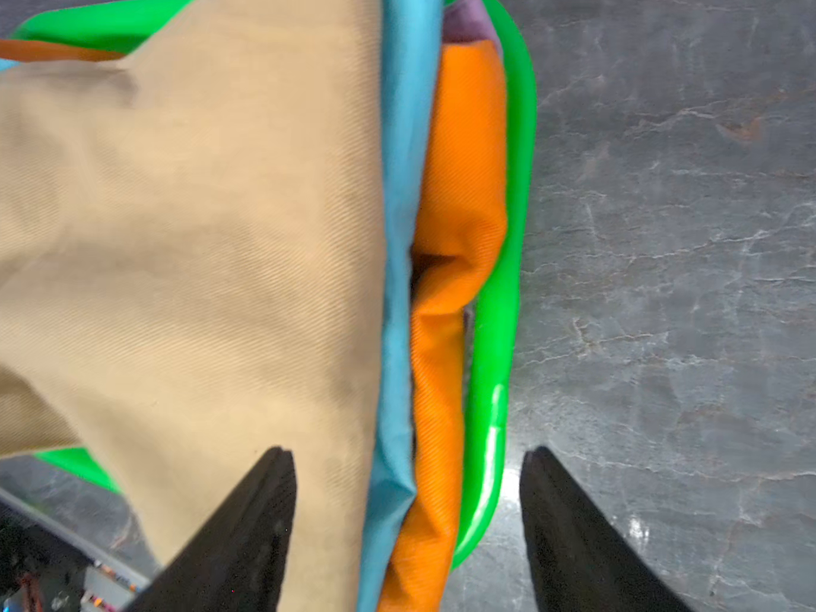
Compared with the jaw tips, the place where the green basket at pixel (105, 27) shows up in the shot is higher.
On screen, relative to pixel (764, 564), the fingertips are higher.
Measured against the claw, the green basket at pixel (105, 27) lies left.
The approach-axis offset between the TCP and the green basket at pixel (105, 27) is 20 cm.
